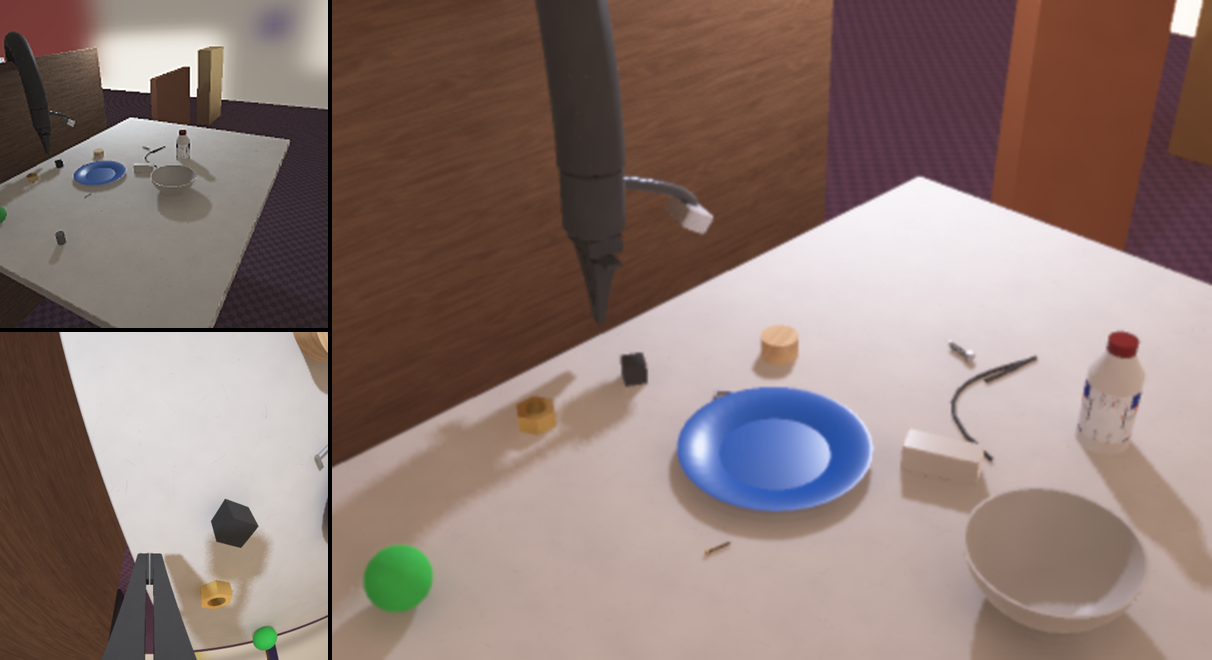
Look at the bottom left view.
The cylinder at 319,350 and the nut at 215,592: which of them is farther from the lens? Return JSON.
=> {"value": "nut"}
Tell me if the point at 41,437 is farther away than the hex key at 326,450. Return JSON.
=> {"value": true}
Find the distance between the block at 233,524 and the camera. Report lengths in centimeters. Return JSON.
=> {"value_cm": 14.8}
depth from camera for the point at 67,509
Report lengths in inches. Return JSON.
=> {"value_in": 17.1}
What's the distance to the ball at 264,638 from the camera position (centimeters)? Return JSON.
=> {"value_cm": 31.6}
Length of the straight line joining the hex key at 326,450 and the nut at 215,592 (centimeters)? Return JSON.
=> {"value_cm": 19.3}
